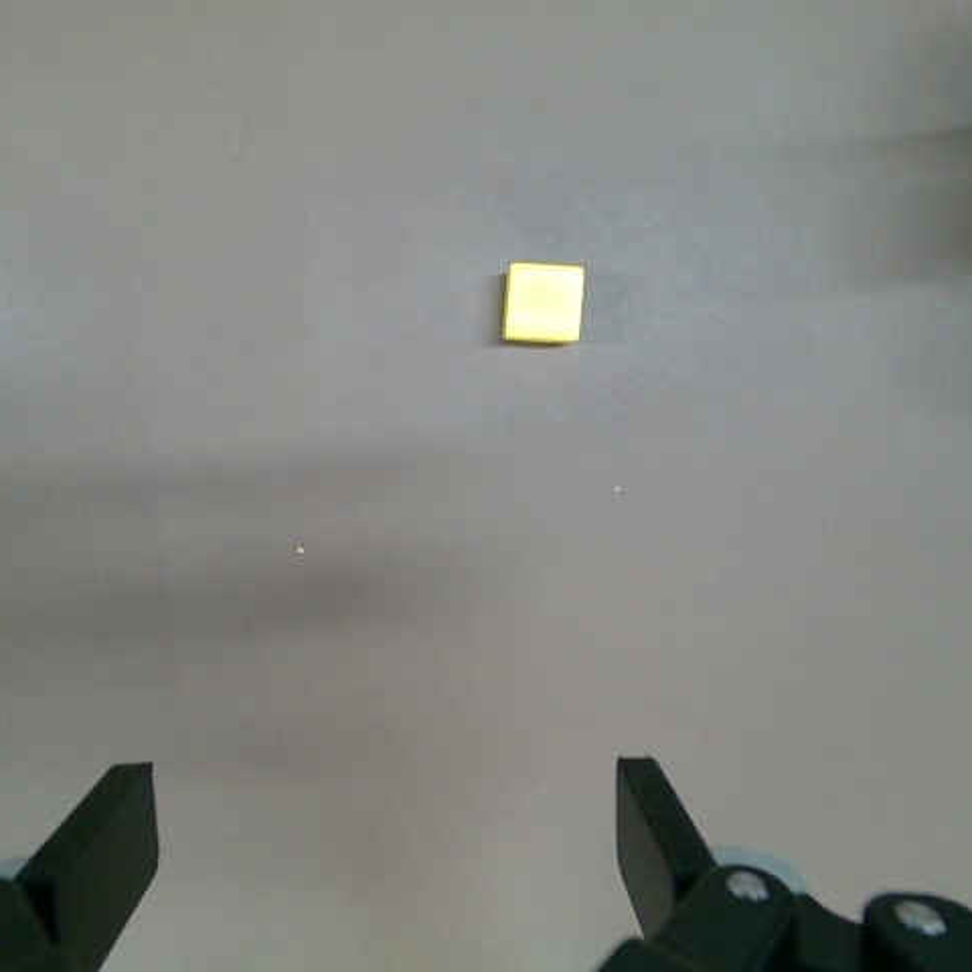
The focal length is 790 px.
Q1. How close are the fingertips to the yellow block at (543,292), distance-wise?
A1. Roughly 42.2 centimeters

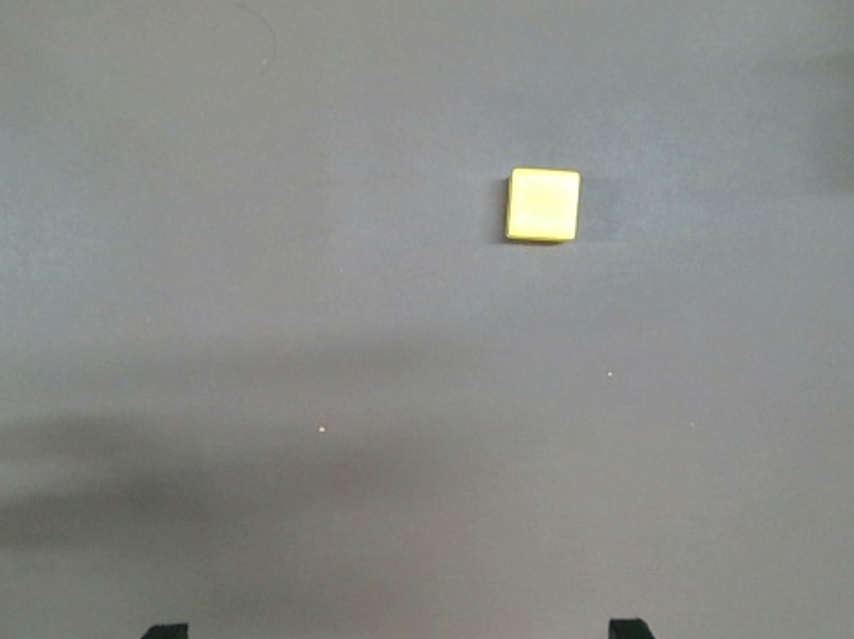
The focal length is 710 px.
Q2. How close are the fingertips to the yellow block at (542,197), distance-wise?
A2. Roughly 42.1 centimeters

